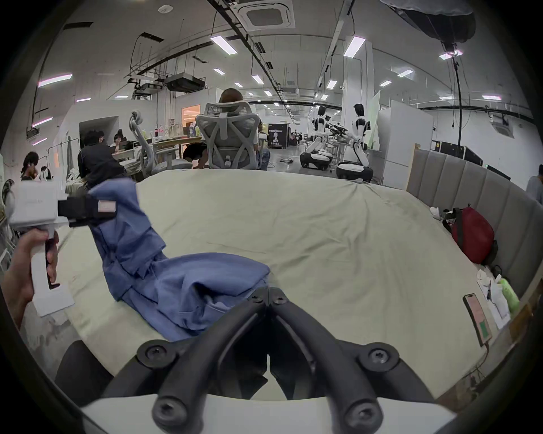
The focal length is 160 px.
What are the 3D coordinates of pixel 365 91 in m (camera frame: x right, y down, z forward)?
(3.211, -4.275, 3.745)

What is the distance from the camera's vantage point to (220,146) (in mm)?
1250

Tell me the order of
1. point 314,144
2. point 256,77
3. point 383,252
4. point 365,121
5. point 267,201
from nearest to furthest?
point 383,252 < point 267,201 < point 365,121 < point 314,144 < point 256,77

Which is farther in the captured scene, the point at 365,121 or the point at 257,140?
the point at 365,121

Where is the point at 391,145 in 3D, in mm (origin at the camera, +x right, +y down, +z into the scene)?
(2212, -1326, 2243)

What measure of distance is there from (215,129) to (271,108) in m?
6.752

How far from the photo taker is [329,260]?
333 millimetres

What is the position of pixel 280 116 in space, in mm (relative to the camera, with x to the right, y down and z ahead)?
(415, -4595, 6412)

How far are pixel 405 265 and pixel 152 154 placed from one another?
6.633 feet

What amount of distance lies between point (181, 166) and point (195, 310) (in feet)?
5.685

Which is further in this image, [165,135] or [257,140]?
[165,135]

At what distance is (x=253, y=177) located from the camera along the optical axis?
91.7cm

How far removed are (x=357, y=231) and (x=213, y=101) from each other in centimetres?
729.4

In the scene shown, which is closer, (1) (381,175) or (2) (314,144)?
(1) (381,175)

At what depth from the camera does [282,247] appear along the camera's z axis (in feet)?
1.222

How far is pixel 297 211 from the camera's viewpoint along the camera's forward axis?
541 mm

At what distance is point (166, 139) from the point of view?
1.897 metres

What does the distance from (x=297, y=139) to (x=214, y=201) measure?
653.7cm

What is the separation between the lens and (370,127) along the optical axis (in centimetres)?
220.5

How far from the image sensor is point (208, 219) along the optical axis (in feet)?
1.551

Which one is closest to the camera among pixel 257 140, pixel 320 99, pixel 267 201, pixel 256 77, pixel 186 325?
pixel 186 325

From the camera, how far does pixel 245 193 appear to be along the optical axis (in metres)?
0.679

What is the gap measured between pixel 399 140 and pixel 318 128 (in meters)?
1.739
